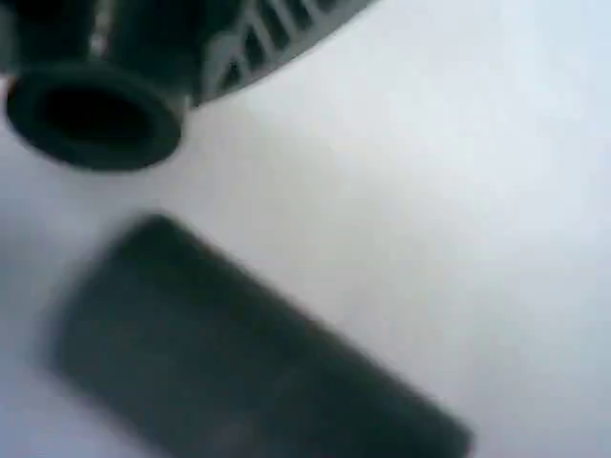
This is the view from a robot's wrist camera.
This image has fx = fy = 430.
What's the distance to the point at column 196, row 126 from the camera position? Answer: About 12.9 centimeters.
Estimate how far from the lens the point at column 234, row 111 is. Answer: About 12.7 centimeters.
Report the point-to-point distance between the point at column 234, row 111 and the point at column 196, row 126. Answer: About 1.3 centimeters.
